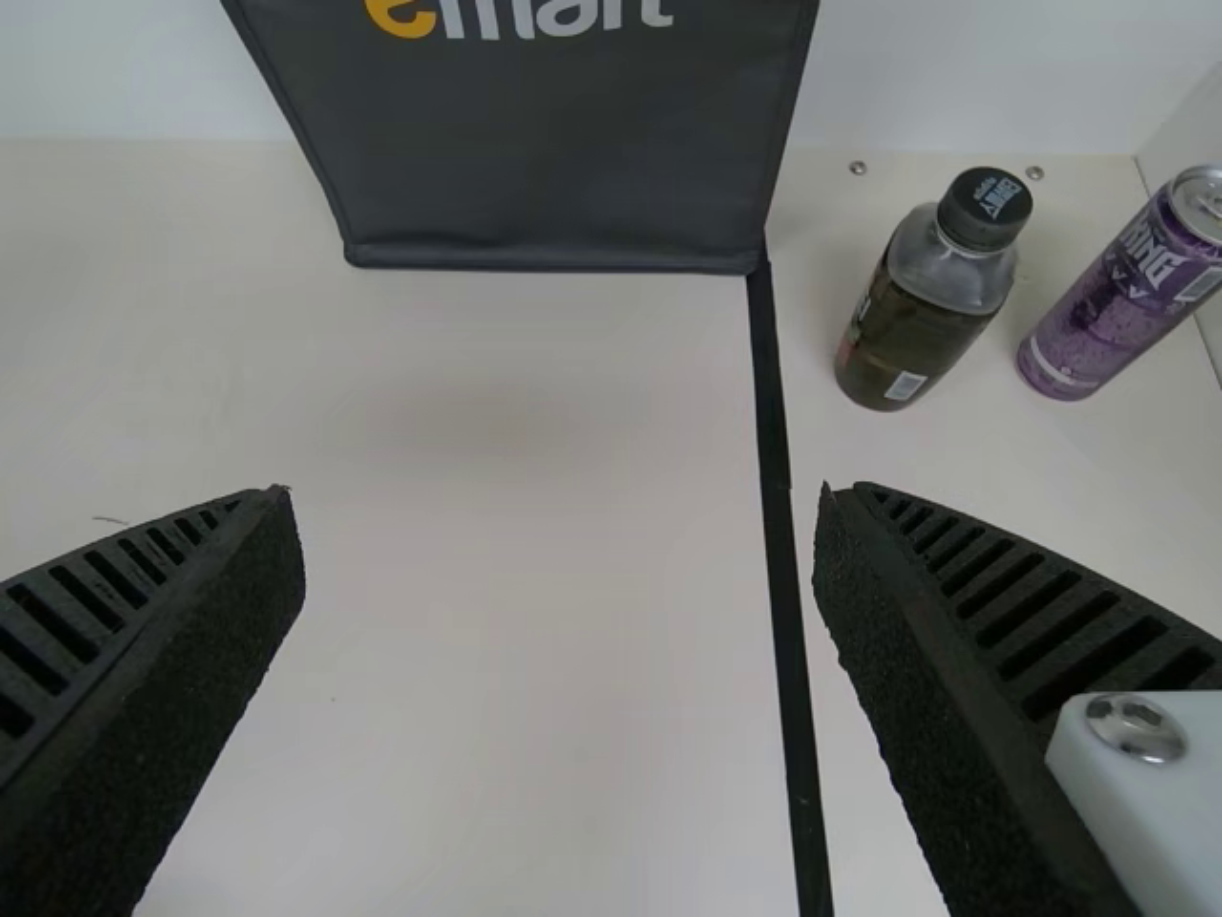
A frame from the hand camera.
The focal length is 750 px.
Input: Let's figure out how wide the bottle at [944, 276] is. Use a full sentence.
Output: To grasp the bottle at [944, 276], the gripper must open about 0.064 meters.
